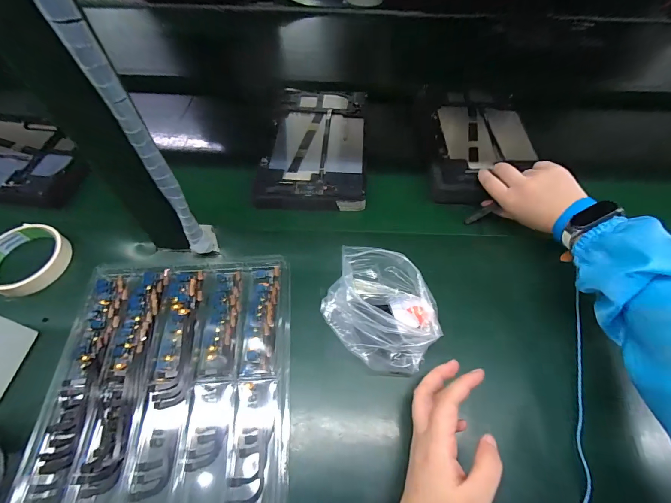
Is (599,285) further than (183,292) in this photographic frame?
No

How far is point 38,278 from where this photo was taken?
373 mm

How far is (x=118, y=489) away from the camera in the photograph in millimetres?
278

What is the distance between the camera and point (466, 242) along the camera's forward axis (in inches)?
16.94

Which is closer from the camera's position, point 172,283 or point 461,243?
point 172,283

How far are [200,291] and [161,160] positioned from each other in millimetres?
147

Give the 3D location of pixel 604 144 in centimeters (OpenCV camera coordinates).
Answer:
(101.1, -40.1, 123.4)

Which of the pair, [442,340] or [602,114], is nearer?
[442,340]

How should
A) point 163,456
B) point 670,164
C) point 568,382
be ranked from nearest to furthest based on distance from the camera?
point 163,456 < point 568,382 < point 670,164

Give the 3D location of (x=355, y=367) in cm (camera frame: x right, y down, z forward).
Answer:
(2.1, 12.4, 35.1)

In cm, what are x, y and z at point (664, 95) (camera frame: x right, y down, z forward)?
(109.8, -52.2, 109.5)

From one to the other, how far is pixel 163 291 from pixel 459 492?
33.7 cm

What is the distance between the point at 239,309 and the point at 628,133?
1507mm

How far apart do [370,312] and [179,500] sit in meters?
0.226

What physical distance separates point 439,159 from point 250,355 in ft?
1.190

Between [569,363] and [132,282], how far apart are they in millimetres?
478

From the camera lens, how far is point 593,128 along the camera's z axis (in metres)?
1.227

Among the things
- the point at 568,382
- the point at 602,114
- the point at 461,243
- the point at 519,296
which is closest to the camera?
the point at 568,382

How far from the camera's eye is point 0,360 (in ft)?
1.037

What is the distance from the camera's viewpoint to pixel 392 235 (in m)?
0.452

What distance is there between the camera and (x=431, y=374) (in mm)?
294

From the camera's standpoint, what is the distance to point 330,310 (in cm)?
33.1

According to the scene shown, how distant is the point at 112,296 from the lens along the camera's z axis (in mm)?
366
